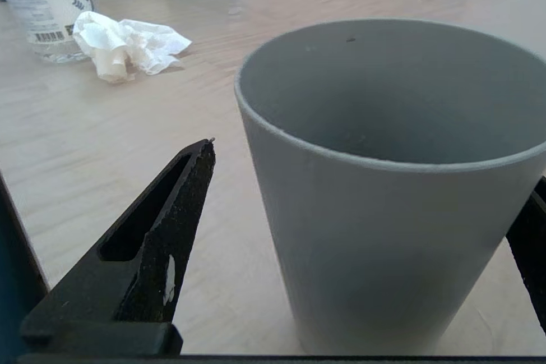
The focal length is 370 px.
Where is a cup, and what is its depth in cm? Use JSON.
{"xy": [403, 184], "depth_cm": 5.8}
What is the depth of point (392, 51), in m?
0.111
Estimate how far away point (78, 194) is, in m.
0.215
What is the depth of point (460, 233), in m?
0.070
